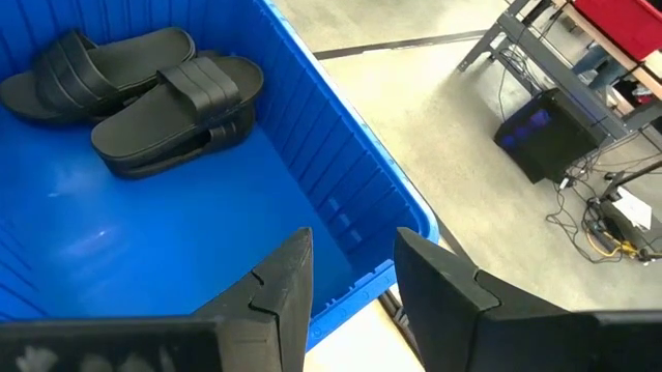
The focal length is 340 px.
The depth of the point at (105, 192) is 0.49 m.
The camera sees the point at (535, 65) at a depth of 2.76 m.
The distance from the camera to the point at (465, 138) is 2.48 m.
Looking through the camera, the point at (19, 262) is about 0.38 m away.
